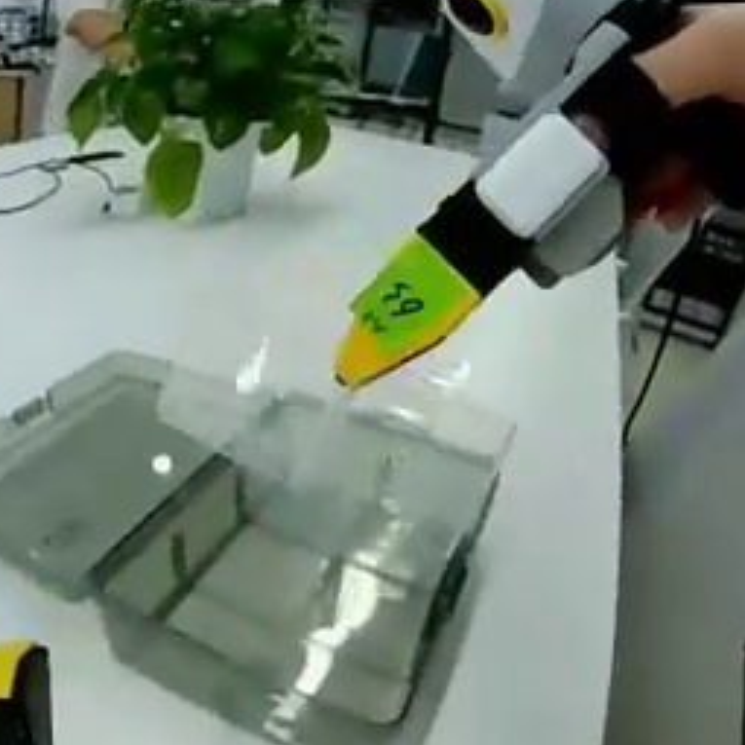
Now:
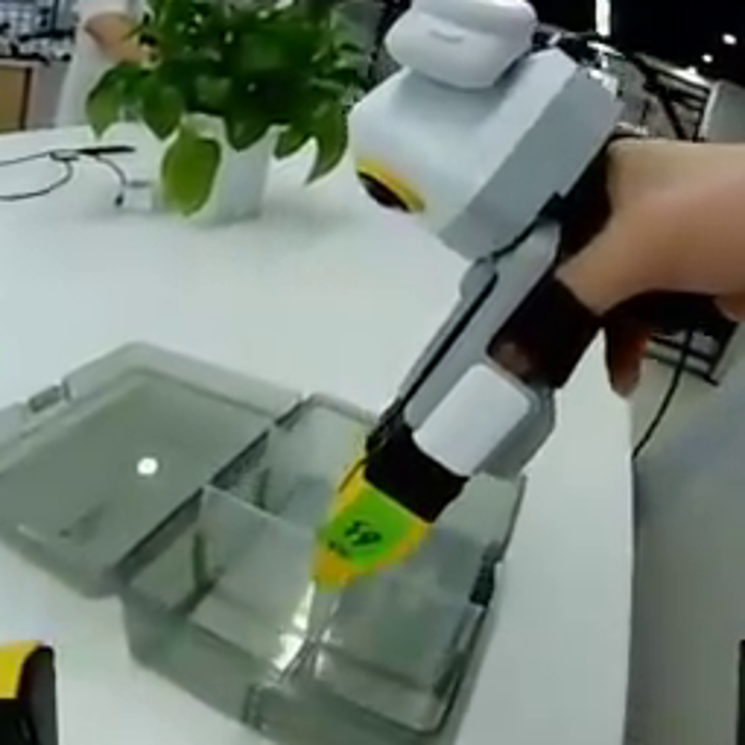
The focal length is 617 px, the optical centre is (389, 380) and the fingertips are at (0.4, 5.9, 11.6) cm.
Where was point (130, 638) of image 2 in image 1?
[110, 640]
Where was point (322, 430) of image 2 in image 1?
[296, 427]
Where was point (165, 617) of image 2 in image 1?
[141, 620]
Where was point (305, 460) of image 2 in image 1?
[280, 456]
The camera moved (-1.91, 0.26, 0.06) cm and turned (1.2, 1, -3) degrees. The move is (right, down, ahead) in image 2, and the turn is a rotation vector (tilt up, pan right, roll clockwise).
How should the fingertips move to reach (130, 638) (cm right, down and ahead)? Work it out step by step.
Match in image 1: (110, 640)
Lens distortion: too large to triangulate
Depth by eye ~ 19.5 cm
Right of the camera ~ -9.4 cm
Down from the camera ~ 9.4 cm
From the fingertips = (right, down, depth) - fingertips = (-9.4, 9.4, 19.5) - (0.4, 5.9, 11.6) = (-9.8, 3.5, 7.9) cm
If I closed now, would that point be between the fingertips? no
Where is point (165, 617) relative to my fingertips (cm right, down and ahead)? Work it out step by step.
Match in image 1: (141, 620)
Lens distortion: too large to triangulate
Depth by eye ~ 17.6 cm
Right of the camera ~ -7.1 cm
Down from the camera ~ 7.5 cm
From the fingertips = (right, down, depth) - fingertips = (-7.1, 7.5, 17.6) - (0.4, 5.9, 11.6) = (-7.5, 1.6, 6.0) cm
If I closed now, would that point be between the fingertips? no
